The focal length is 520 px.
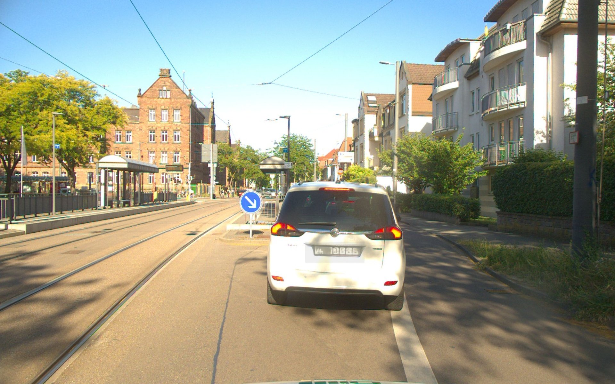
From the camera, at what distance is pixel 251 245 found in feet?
46.3

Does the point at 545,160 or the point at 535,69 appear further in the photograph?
the point at 535,69

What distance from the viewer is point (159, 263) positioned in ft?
35.3

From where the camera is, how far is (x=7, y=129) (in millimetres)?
51275

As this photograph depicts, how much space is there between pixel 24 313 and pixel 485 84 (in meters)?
29.0

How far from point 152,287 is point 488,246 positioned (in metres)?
8.57

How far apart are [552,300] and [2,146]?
53333 mm

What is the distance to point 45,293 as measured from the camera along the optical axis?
765 cm

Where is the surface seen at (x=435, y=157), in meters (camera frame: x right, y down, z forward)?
(6.97, -1.67, 29.26)

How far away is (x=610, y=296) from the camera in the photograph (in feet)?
21.0

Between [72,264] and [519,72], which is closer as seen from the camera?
[72,264]

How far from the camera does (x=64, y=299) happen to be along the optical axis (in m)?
7.39

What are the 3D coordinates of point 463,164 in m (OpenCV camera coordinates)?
(8.41, -1.28, 28.74)

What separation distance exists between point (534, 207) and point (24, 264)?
14.4 metres

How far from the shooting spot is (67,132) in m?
50.9

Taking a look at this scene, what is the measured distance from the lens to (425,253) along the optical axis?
13.4 m

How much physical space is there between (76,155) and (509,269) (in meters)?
50.0

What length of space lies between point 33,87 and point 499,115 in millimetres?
44486

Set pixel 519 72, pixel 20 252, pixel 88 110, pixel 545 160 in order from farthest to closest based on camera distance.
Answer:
pixel 88 110, pixel 519 72, pixel 545 160, pixel 20 252

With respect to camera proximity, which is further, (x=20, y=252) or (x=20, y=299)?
(x=20, y=252)

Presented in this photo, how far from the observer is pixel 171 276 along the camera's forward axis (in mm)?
9214

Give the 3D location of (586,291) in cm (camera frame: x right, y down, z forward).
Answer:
(371, 132, 701)

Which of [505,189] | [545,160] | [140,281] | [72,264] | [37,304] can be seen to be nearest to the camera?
[37,304]
